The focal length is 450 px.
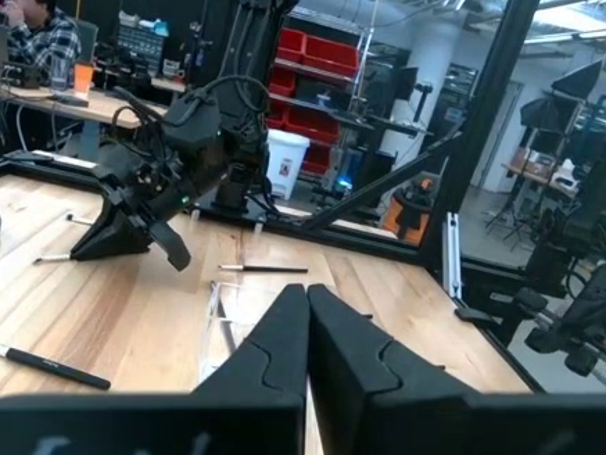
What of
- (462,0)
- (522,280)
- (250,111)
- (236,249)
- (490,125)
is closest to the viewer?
(250,111)

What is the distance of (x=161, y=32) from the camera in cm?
405.9

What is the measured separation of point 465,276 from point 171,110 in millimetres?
593

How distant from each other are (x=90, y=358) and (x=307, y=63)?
3.990 meters

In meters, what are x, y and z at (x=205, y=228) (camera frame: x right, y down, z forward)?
(-0.155, 0.001, 0.703)

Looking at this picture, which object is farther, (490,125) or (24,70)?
(24,70)

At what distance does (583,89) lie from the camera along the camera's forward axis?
4.024 metres

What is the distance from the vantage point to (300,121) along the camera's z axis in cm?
428.9

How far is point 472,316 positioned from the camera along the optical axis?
646 mm

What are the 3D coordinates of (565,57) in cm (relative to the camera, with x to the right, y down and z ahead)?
(251.9, -164.2, 454.1)

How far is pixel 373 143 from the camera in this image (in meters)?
3.767

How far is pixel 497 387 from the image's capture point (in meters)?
0.497

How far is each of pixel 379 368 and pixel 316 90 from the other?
423.8cm

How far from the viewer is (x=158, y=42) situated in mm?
4059

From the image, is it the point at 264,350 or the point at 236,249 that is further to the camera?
the point at 236,249

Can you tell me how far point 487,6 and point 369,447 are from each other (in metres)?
5.169

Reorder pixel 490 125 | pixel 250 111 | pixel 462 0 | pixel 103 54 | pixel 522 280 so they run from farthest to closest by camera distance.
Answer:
pixel 462 0 → pixel 103 54 → pixel 522 280 → pixel 490 125 → pixel 250 111

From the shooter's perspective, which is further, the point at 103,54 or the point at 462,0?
the point at 462,0

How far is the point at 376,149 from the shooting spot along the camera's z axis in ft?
12.399

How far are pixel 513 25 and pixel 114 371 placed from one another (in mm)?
724

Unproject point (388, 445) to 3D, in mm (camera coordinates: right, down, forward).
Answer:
(10, 27, 55)

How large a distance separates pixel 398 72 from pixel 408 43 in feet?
2.500

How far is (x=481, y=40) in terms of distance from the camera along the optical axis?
177.33 inches
